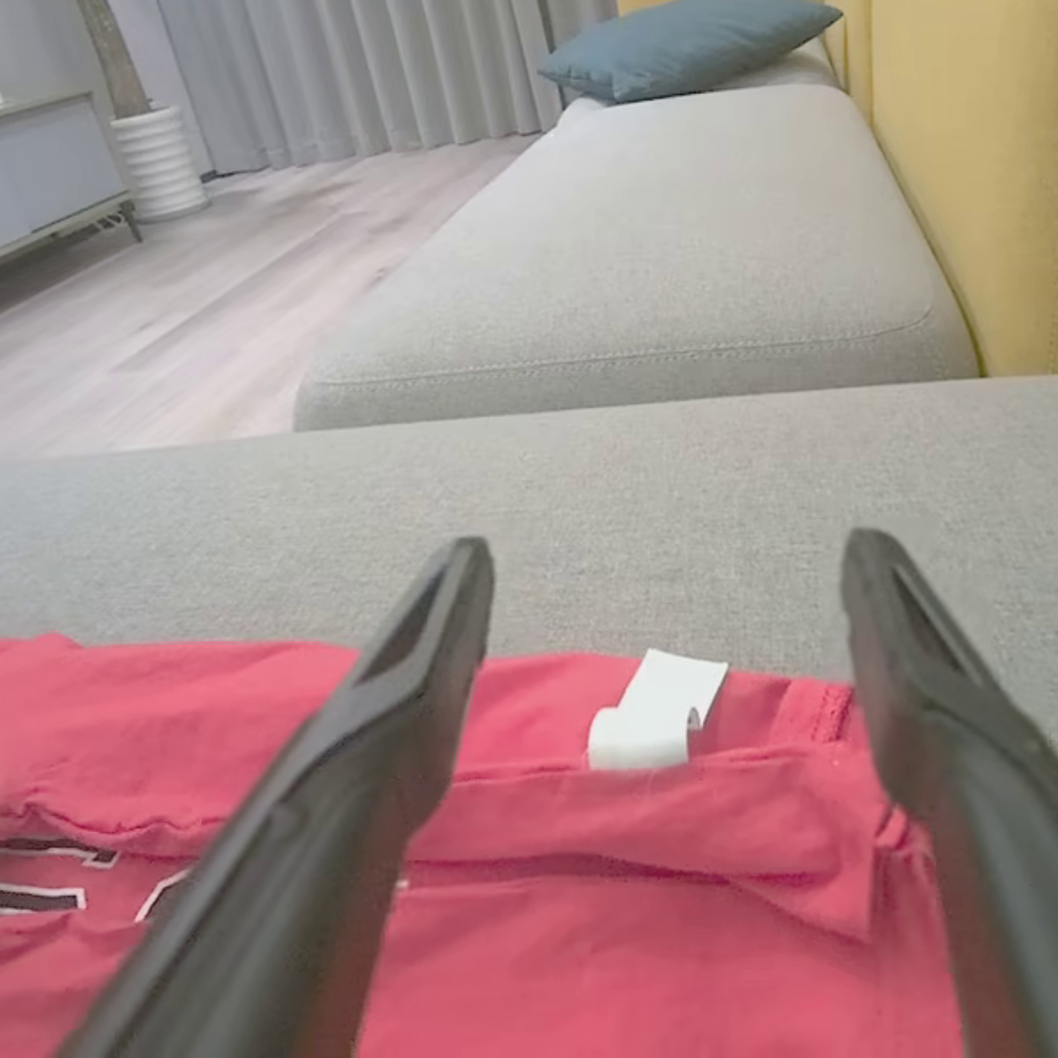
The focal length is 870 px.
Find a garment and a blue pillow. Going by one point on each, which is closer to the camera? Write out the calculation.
Garment: pixel (680, 910), depth ≈ 21.7 cm
Blue pillow: pixel (712, 36), depth ≈ 161.6 cm
Comparison: 21.7 < 161.6
Closer to the camera: garment
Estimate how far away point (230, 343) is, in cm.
188.7
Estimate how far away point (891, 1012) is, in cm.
19.1
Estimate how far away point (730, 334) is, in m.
0.652
